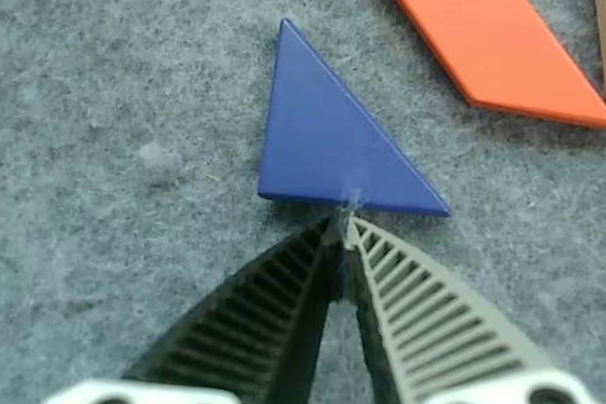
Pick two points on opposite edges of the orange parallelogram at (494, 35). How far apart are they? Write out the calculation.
Physical span ≈ 2.6 cm
Edge pixels: (446, 72), (533, 6)
Span in pixels = √((533 - 446)² + (72 - 6)²) = 109 px
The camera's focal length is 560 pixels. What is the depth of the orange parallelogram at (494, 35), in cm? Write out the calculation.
Depth = focal length · physical span / span in pixels = 560 · 2.6 / 109 = 13.4 cm
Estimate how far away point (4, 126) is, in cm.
15.4
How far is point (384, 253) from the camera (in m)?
0.116
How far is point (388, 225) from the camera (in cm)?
13.8
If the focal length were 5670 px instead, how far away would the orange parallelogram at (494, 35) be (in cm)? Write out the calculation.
Depth = focal length · physical span / span in pixels = 5670 · 2.6 / 109 = 135.2 cm
